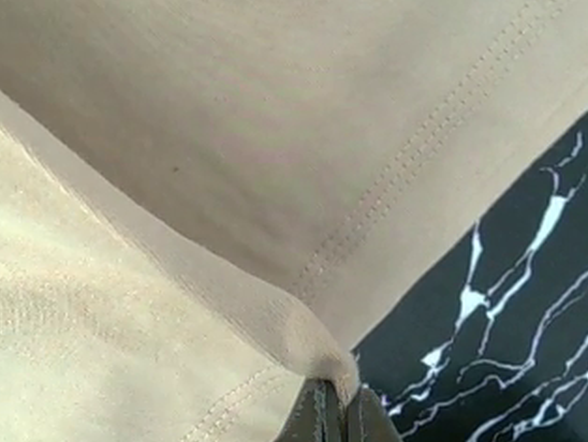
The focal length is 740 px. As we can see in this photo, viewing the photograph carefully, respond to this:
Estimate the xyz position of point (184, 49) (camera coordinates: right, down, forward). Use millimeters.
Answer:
(-22, -35, 157)

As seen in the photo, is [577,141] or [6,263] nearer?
[6,263]

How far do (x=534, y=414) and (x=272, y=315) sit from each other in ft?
0.394

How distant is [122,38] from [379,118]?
58mm

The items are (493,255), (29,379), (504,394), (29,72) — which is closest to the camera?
(29,72)

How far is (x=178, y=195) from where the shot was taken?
0.170m

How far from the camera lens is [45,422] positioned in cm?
18.0

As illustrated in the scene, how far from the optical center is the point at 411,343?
20.6 cm

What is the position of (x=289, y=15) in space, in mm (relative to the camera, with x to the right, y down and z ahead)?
(-1, -42, 158)

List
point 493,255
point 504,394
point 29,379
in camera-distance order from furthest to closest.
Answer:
point 504,394, point 493,255, point 29,379

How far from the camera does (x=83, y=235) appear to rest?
0.517 feet

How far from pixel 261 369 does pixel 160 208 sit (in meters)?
0.044

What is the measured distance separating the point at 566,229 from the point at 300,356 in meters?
0.091

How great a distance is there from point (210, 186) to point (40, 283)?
43 millimetres

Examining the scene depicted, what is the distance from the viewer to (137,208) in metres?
0.156

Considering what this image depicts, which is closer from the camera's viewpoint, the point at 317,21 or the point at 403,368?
the point at 317,21

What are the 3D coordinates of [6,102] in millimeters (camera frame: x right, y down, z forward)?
(-57, -23, 153)

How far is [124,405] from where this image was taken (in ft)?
0.594

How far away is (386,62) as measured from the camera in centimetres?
16.6

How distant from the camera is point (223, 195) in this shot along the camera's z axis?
0.568ft

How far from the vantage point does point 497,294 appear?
0.205 meters

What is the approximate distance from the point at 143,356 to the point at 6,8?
80 mm
